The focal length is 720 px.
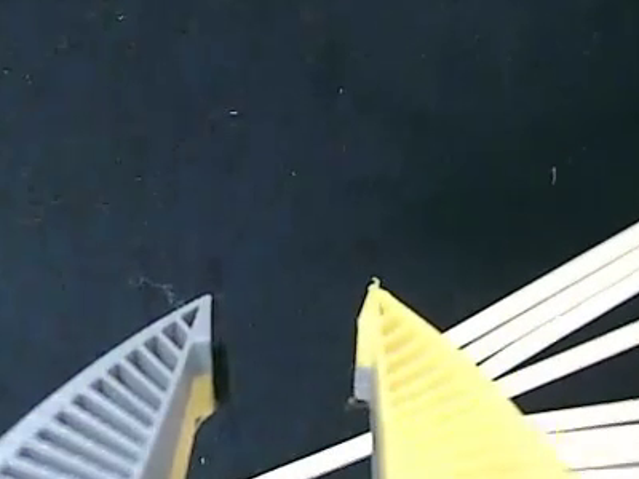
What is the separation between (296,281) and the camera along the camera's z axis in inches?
8.45

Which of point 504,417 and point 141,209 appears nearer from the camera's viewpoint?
point 504,417

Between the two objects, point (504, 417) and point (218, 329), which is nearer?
point (504, 417)

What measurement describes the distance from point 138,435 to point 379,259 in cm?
12.9

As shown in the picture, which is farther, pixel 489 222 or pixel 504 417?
pixel 489 222

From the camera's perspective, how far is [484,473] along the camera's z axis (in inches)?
3.47

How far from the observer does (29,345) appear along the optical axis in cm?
21.4

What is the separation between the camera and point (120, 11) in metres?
0.204

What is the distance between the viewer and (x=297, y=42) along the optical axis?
20.6 centimetres

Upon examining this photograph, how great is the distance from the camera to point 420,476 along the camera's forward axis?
87mm

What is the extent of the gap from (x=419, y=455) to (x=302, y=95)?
0.137 m

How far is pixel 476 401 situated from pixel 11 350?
16.0 centimetres

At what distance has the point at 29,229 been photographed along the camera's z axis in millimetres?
210

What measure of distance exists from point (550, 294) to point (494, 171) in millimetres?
39

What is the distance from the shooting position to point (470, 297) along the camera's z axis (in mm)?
217

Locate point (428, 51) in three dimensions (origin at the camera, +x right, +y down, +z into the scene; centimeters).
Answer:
(3.1, -5.4, 20.8)

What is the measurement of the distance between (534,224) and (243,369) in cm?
9.5

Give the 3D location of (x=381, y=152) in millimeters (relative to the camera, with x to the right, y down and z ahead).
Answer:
(18, -25, 211)

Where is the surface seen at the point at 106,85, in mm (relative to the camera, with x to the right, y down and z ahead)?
(-62, -45, 206)

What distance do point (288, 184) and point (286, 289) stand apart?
3.1cm

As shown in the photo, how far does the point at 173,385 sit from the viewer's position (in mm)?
104
